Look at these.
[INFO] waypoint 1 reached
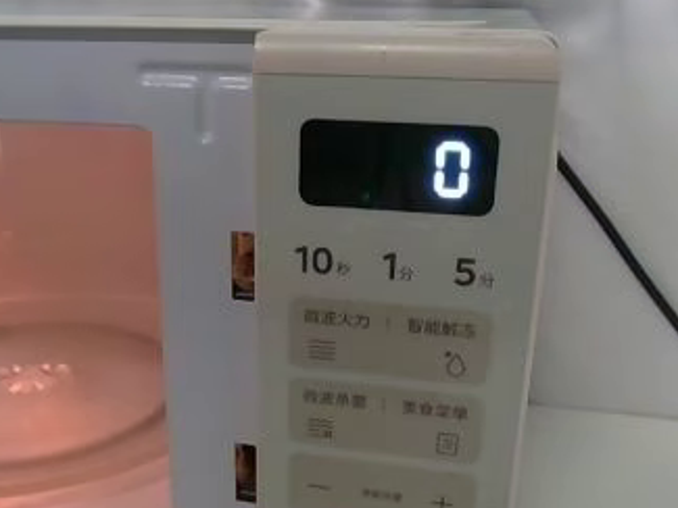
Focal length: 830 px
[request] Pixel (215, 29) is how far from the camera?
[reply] Pixel (215, 29) sits about 0.229 meters away.
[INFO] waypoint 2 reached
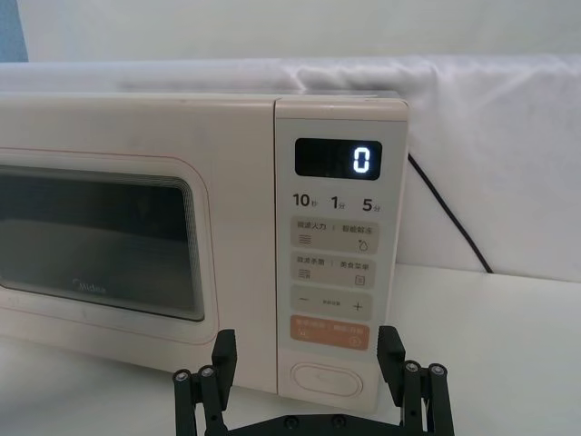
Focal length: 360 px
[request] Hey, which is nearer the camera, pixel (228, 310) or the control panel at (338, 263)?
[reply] Looks like the control panel at (338, 263).
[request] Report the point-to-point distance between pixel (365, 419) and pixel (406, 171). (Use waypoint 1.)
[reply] About 0.077 meters.
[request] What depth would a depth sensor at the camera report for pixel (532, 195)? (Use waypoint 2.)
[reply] Depth: 0.472 meters.
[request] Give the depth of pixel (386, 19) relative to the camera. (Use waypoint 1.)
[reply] Looks like 0.498 meters.
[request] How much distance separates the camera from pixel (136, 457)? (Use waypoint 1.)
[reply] It's about 0.384 meters away.
